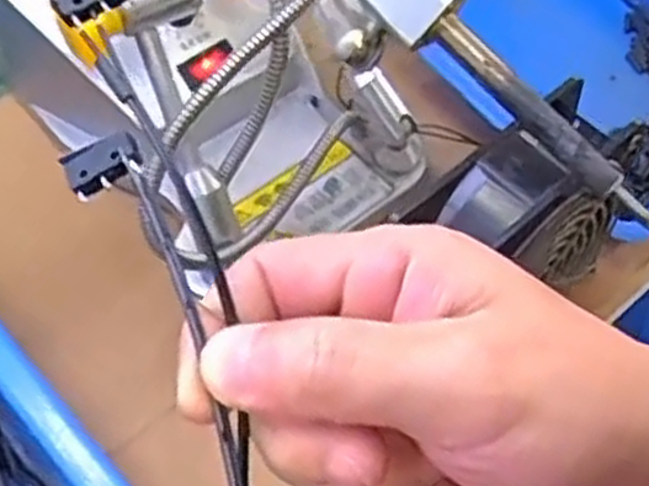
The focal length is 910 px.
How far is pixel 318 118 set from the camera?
0.506 m

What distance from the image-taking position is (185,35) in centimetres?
48.1

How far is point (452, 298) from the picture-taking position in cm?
22.5

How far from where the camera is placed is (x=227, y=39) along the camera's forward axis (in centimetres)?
48.6

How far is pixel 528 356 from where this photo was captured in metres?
0.215

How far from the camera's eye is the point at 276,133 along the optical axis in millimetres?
492

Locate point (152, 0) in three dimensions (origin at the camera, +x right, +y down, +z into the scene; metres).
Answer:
(-0.069, -0.099, 0.374)

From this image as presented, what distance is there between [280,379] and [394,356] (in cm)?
2.7

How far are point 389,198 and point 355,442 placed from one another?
26.7 centimetres

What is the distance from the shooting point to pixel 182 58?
482 mm

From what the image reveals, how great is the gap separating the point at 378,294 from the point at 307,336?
0.026 meters

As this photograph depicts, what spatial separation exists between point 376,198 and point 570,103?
126 mm

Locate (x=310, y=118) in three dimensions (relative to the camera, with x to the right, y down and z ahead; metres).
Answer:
(-0.007, -0.070, 0.506)

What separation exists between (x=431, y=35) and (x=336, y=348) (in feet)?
0.570

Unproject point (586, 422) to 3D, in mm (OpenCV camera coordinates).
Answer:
(63, 43, 213)

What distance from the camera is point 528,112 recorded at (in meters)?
0.338

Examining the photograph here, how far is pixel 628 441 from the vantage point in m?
0.220

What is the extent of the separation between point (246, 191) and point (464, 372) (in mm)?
297
